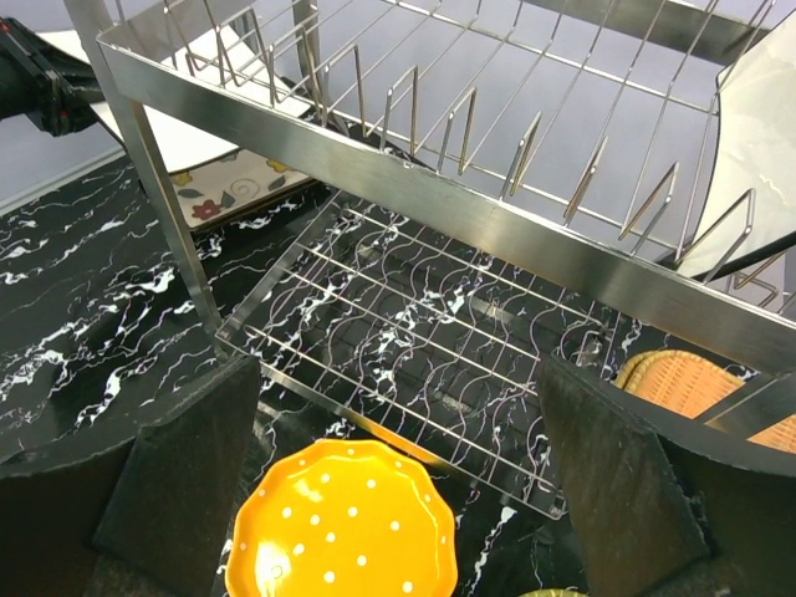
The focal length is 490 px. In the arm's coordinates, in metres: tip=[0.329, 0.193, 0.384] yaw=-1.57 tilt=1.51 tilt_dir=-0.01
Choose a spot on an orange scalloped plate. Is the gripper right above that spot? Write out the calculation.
Orange scalloped plate: at (346, 519)
Where the gripper would land: (365, 560)
Gap right in the picture ≈ -0.019 m
Gap up in the picture ≈ 0.035 m
Picture right, in the arm's axes = (cos(yaw), sin(yaw)) = (cos(-1.57), sin(-1.57)) = (0.001, -1.000)
Picture up, in the arm's axes = (-sin(yaw), cos(yaw)) = (1.000, 0.001)
Move = gap right × picture right + gap up × picture up = -0.019 × (0.001, -1.000) + 0.035 × (1.000, 0.001) = (0.035, 0.019) m
New position = tip + move = (0.329, 0.193) + (0.035, 0.019) = (0.364, 0.212) m
Distance to move = √(0.035² + 0.019²) = 0.040 m
Lined up (within 0.02 m)? 0.040 ≥ 0.02, so no
